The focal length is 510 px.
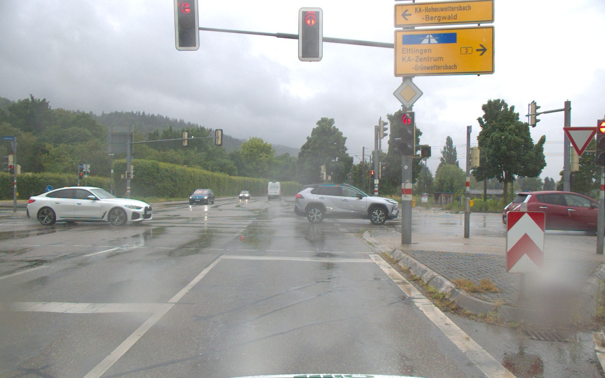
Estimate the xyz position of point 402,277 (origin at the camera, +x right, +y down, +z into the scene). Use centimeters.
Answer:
(166, 152, 885)

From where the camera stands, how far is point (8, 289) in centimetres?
770

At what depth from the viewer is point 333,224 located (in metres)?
21.7

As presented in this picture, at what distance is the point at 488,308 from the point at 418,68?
27.8 ft

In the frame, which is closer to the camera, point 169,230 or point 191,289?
point 191,289

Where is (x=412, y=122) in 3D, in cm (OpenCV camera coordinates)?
(1066, -611, 5148)

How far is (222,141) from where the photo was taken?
43.1 meters

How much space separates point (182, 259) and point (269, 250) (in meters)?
2.33

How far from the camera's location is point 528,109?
29.5 metres

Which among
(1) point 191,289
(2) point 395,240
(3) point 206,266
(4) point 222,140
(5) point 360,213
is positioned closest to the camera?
(1) point 191,289

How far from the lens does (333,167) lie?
58105mm

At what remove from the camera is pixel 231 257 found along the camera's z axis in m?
10.9

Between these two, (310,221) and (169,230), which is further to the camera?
(310,221)

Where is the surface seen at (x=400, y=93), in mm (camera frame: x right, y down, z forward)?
(2539, -2417, 13921)

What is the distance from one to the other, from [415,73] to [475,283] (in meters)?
8.08

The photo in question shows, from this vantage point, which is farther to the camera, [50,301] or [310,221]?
[310,221]

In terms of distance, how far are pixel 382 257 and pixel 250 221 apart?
11.6m

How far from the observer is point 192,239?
15247 millimetres

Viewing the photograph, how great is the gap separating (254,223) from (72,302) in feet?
49.8

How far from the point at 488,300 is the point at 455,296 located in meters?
0.42

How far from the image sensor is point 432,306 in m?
6.71

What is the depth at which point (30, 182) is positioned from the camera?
2046 inches

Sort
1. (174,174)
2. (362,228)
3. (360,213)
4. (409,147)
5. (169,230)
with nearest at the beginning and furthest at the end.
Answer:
(169,230) < (362,228) < (360,213) < (409,147) < (174,174)
